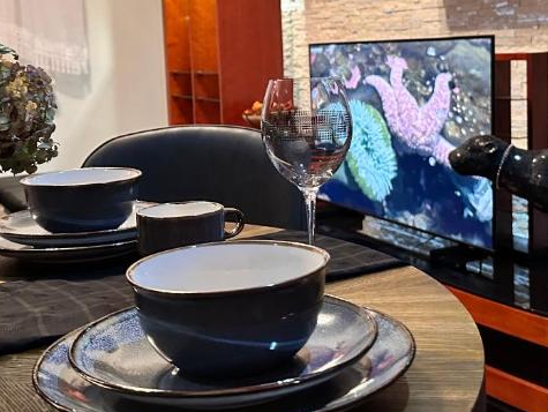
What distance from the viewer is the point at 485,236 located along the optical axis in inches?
96.4

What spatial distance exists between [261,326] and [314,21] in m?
3.50

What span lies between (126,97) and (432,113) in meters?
2.87

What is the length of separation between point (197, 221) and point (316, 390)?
1.32ft

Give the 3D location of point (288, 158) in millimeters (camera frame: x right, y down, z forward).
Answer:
(19, -58, 988)

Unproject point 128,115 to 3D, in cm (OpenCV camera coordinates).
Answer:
(-90, -56, 505)

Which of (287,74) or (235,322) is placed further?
(287,74)

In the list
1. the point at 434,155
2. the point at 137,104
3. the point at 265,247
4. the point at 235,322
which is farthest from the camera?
the point at 137,104

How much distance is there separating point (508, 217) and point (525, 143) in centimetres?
35

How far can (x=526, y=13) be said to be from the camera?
2.58 meters

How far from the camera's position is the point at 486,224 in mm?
2436

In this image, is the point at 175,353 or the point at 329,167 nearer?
the point at 175,353

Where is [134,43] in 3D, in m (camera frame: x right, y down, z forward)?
(-0.86, -1.01, 5.00)

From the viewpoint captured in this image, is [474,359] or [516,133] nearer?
[474,359]

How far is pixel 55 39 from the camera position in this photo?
15.4 ft

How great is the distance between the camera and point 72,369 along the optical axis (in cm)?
64

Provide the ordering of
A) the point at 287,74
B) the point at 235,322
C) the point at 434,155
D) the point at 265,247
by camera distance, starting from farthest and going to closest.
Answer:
the point at 287,74 → the point at 434,155 → the point at 265,247 → the point at 235,322

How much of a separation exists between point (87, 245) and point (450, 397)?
2.00 ft

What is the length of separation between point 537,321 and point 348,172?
1.15 m

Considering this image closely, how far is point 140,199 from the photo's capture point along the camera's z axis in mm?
1659

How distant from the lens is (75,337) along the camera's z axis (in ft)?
2.28

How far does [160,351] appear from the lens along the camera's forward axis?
60cm

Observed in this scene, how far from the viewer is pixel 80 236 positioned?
1.10 meters
